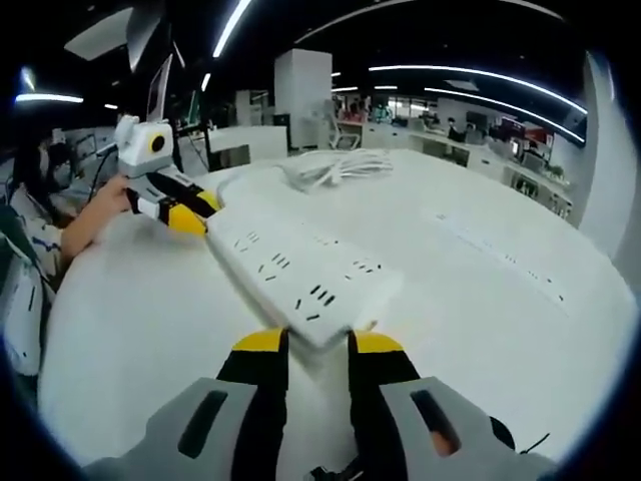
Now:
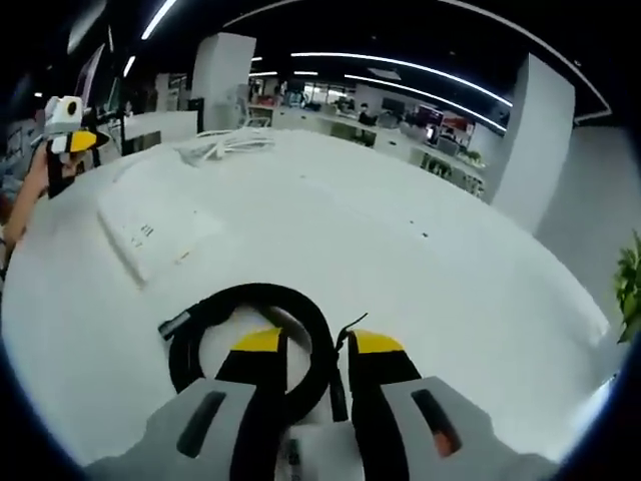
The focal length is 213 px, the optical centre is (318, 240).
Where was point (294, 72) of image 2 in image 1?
[375, 87]
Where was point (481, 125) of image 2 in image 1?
[559, 136]
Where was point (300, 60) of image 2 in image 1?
[379, 74]
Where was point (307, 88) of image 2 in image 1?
[390, 103]
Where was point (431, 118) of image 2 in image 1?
[513, 131]
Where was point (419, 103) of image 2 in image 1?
[499, 115]
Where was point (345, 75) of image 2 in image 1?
[424, 88]
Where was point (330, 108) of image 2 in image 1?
[416, 124]
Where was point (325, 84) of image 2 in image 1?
[406, 98]
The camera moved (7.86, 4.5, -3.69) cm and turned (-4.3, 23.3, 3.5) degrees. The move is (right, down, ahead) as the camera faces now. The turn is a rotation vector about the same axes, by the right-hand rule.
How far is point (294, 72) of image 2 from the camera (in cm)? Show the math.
Match in image 1: (375, 87)
Lens distortion: too large to triangulate
Depth by eye ≈ 396.6 cm
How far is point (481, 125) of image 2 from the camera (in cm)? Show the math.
Match in image 1: (559, 136)
Lens distortion: too large to triangulate
Depth by eye ≈ 304.7 cm
